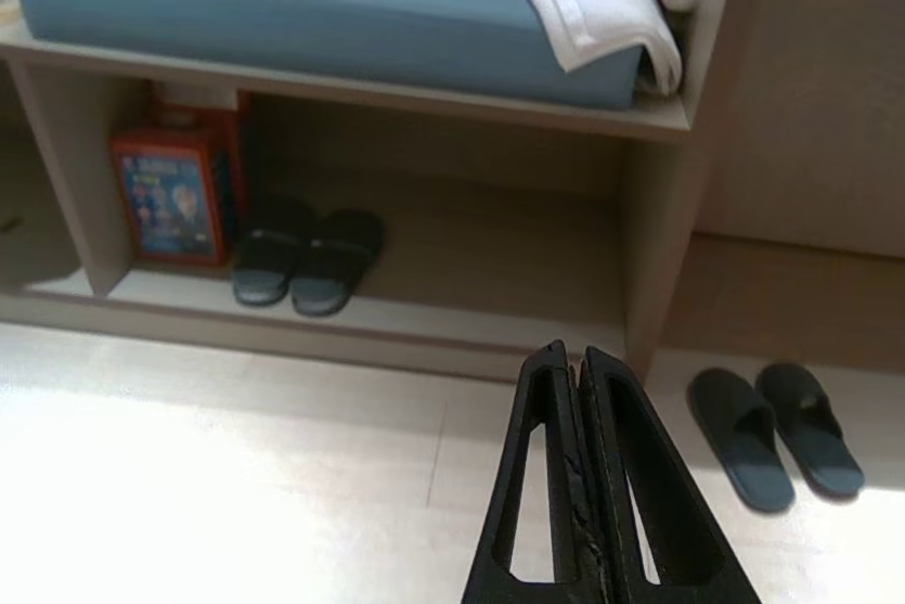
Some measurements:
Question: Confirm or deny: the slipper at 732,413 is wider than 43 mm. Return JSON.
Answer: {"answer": true}

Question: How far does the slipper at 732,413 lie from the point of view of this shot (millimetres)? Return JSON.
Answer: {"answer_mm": 1020}

